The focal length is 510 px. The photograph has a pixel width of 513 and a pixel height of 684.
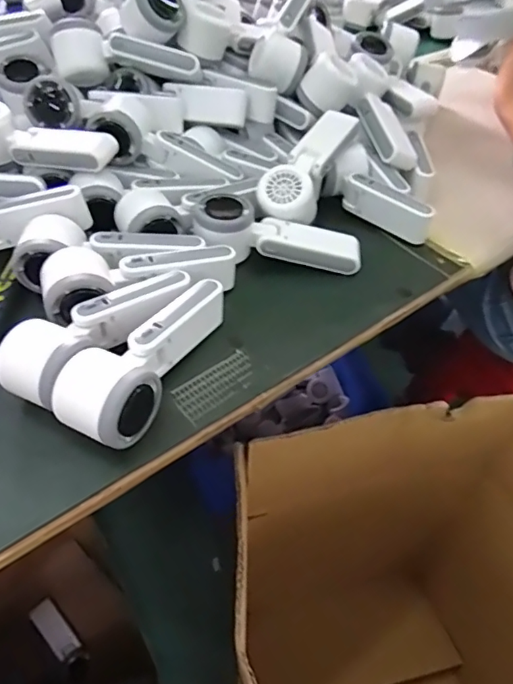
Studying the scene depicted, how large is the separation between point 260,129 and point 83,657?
2.845 feet

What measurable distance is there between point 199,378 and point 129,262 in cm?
11.9

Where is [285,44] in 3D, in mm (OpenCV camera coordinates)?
(34, -347, 599)

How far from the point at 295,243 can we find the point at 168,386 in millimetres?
194

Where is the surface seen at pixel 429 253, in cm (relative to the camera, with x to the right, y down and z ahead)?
(18.6, -9.5, 55.0)

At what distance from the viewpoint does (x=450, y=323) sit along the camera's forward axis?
1022 millimetres

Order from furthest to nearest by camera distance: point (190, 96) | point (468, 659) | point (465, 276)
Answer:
point (468, 659) > point (190, 96) > point (465, 276)

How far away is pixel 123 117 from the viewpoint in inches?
20.43

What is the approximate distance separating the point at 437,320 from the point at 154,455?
2.657 ft

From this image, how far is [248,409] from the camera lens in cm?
40.4

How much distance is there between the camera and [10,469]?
35.6 centimetres

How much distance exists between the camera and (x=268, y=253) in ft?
1.659

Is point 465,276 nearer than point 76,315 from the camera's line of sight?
No

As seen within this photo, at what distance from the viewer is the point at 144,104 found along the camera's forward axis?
1.887 feet

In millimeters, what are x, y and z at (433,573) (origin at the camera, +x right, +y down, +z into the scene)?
(332, 435, 962)

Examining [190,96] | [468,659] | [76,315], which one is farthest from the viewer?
[468,659]

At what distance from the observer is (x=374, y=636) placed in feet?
2.990

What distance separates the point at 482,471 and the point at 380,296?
0.358 meters

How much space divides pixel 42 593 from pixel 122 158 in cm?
76.1

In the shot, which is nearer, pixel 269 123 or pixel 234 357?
pixel 234 357

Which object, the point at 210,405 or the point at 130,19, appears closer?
the point at 210,405

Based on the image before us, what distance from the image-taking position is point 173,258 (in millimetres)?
457

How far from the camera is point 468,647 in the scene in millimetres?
879
